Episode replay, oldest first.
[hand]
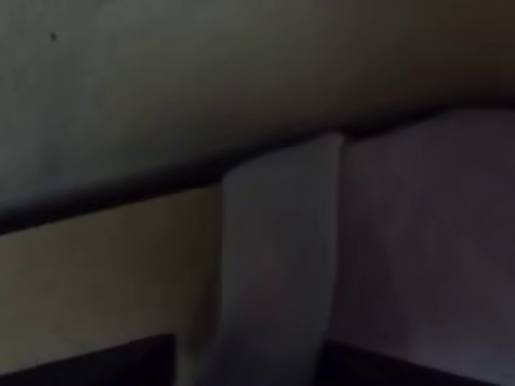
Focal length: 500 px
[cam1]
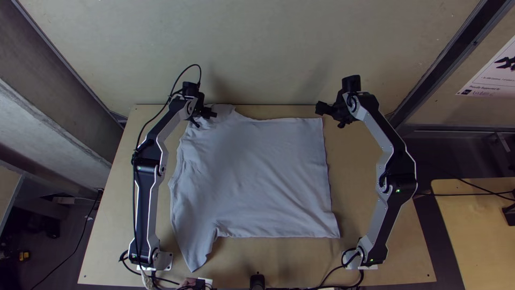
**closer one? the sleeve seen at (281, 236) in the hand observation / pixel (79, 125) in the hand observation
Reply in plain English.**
Pretty sure it's the sleeve seen at (281, 236) in the hand observation.

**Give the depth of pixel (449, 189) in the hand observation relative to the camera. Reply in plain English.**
I'd estimate 5.0 inches.

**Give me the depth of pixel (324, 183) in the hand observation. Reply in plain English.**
I'd estimate 4.8 inches.

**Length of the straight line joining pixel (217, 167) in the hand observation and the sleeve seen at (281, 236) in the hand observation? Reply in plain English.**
Close to 2.3 inches.

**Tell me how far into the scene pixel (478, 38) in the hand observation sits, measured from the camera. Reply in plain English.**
Pixel (478, 38) in the hand observation sits about 5.5 inches away.

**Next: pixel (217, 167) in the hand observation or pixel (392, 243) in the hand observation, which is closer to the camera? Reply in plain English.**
Pretty sure it's pixel (392, 243) in the hand observation.

